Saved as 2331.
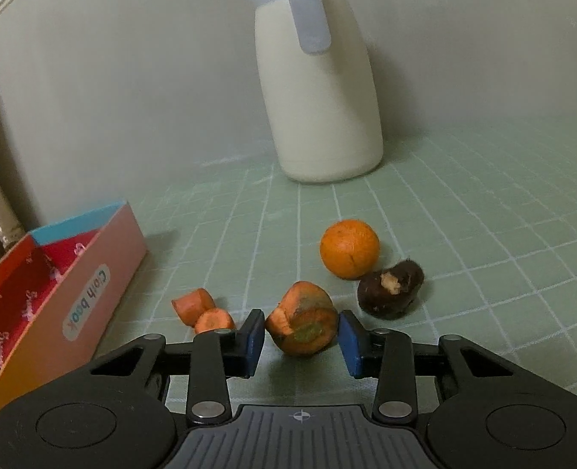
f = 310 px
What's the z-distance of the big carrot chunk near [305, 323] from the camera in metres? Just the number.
0.129
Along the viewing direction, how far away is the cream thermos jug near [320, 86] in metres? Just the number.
0.288
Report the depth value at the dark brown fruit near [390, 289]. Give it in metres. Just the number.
0.152
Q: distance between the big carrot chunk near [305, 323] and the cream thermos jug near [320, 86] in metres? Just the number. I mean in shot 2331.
0.242
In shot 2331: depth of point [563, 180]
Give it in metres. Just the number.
0.239
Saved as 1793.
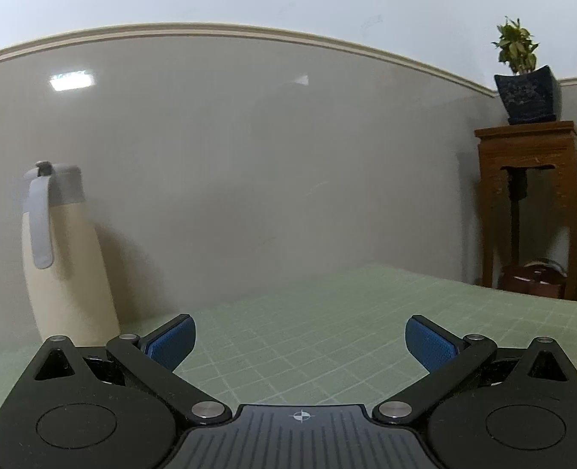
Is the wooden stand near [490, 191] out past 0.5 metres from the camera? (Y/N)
Y.
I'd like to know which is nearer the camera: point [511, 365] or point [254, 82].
point [511, 365]
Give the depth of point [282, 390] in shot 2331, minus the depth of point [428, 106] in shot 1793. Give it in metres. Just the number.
-0.676
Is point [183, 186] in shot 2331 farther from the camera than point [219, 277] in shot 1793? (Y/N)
N.
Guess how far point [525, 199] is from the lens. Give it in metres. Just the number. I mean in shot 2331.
0.230
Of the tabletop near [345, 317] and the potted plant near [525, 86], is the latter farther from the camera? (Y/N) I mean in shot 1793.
Y.
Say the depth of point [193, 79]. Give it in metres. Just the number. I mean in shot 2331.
0.433
